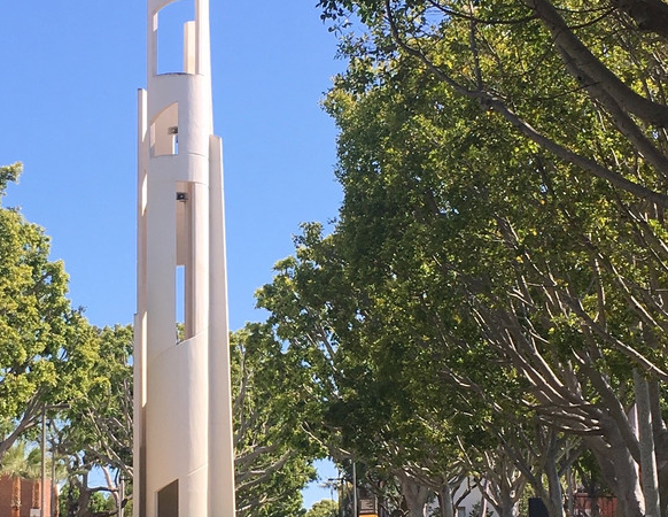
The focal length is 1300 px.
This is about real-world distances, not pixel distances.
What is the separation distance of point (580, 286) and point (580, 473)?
106ft

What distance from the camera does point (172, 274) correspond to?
142 ft

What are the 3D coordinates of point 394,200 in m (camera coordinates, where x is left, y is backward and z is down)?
(-1.09, -24.37, -1.08)

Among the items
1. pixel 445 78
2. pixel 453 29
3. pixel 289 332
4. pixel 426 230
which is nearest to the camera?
pixel 445 78

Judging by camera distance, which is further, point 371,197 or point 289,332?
point 289,332

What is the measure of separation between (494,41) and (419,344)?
25.2 ft

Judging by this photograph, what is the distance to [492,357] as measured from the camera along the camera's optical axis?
869 inches

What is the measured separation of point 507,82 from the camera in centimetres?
1622

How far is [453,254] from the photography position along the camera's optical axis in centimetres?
2049

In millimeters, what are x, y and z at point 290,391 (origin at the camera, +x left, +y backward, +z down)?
(1459, -43724, 4429)

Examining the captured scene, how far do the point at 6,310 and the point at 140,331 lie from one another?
6427 millimetres

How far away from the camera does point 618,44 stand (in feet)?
43.4

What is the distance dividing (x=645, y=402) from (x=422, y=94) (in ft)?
18.6

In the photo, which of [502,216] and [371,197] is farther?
[371,197]

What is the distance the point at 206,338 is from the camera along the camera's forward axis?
43.7m

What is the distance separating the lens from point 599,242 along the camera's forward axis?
1646 cm

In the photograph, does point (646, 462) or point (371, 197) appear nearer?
point (646, 462)

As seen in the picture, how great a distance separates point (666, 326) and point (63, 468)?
200 ft

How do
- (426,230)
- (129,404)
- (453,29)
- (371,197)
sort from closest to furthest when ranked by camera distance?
(453,29)
(426,230)
(371,197)
(129,404)

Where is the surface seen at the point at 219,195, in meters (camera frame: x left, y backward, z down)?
(3.91, -44.45, -2.14)

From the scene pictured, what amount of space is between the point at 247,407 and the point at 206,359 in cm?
1564

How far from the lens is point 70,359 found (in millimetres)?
46146

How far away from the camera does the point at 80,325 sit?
156 feet
